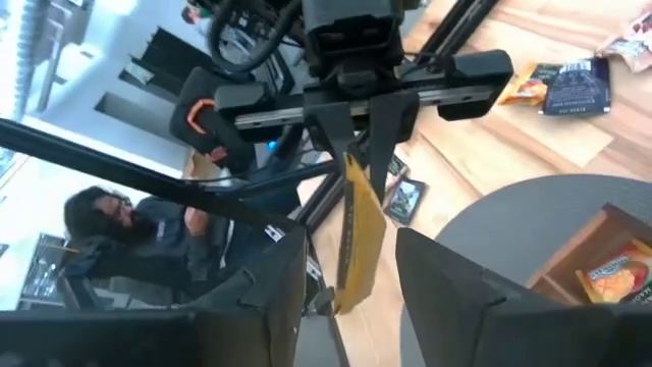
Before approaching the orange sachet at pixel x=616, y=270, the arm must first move 23.1 centimetres to the right and 10.4 centimetres down.
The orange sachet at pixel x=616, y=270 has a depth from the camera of 26.9 centimetres.
